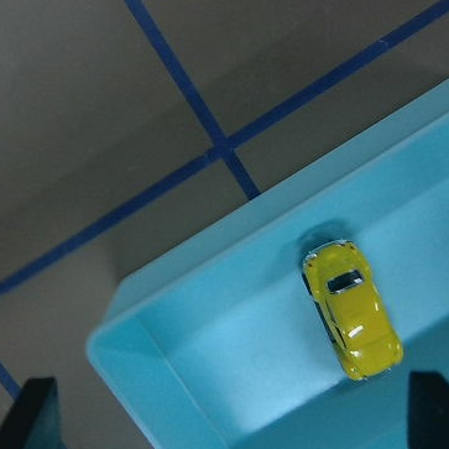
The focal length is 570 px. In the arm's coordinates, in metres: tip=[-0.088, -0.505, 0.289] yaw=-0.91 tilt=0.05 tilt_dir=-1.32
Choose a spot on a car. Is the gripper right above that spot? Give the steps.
Car: at (337, 272)
Where the gripper would land: (187, 216)
Gap right in the picture ≈ 0.104 m
Gap up in the picture ≈ -0.037 m
Picture right, in the arm's axes = (cos(yaw), sin(yaw)) = (cos(-0.91), sin(-0.91)) = (0.614, -0.790)
Picture up, in the arm's axes = (-sin(yaw), cos(yaw)) = (0.790, 0.614)
Move = gap right * picture right + gap up * picture up = 0.104 * (0.614, -0.790) + (-0.037) * (0.790, 0.614) = (0.035, -0.105) m
Goal = tip + move = (-0.088, -0.505) + (0.035, -0.105) = (-0.053, -0.610) m
Distance to move = sqrt(0.035^2 + (-0.105)^2) = 0.111 m
Lined up (within 0.02 m)? 0.111 >= 0.02, so no
